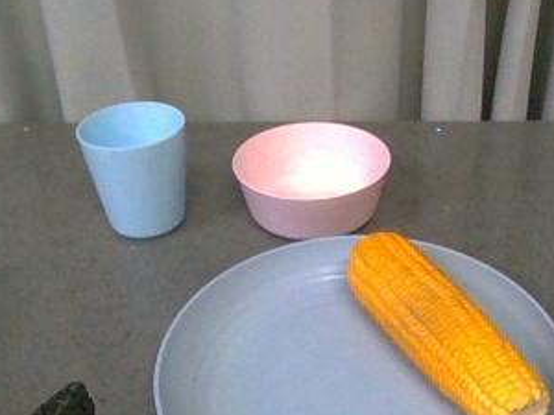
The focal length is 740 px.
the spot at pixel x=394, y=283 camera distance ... 42.4 cm
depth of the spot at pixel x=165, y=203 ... 55.9 cm
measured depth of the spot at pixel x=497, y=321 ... 42.9 cm
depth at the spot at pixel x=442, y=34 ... 66.7 cm
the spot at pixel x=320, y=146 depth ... 61.8 cm
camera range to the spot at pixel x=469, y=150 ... 66.9 cm
